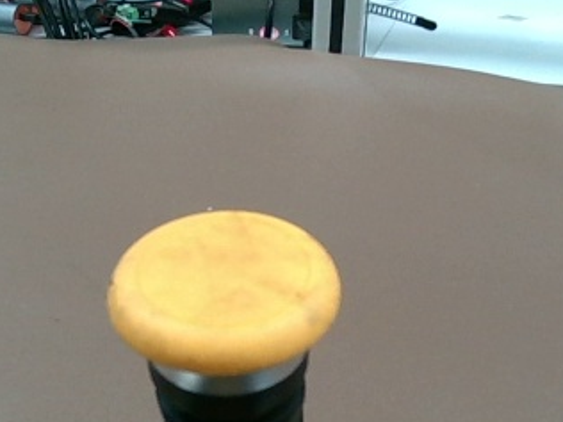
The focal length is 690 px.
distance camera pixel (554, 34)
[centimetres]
It's about 77.7 cm away.

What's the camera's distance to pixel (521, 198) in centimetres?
Estimated at 36.8 cm.

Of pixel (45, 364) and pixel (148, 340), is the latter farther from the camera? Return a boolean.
false

